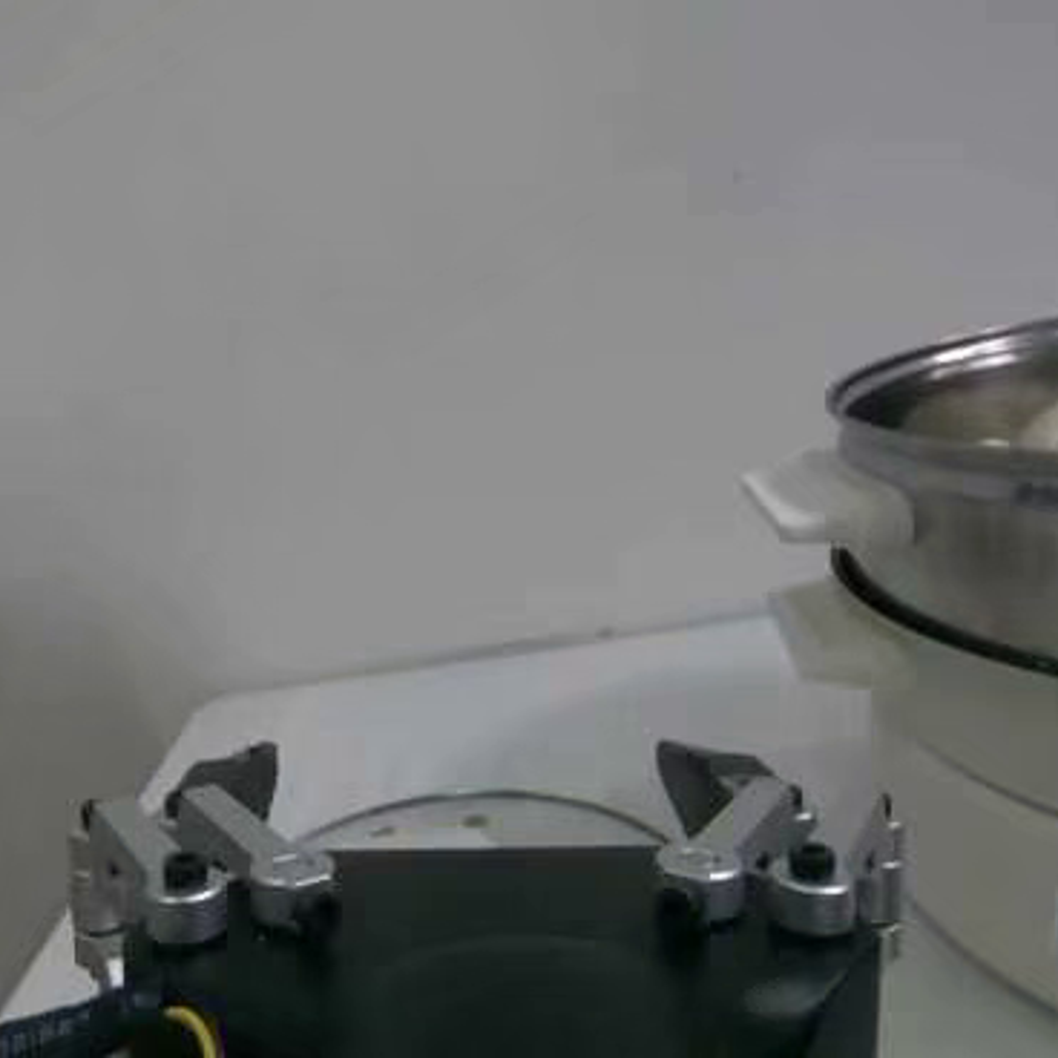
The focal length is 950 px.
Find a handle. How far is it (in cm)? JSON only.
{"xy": [823, 501], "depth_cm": 35.3}
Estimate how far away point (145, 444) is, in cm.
73.0
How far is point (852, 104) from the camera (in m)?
0.630
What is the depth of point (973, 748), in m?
0.335
